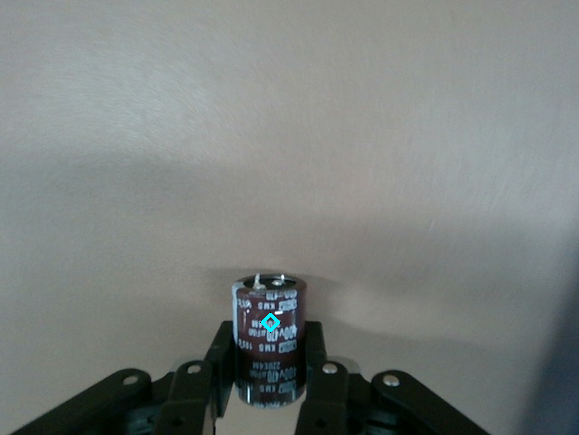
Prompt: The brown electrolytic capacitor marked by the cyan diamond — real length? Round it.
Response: About 5cm.

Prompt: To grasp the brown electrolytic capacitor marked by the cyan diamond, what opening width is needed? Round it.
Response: About 3cm.

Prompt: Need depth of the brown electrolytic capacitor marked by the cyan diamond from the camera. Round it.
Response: About 13cm.

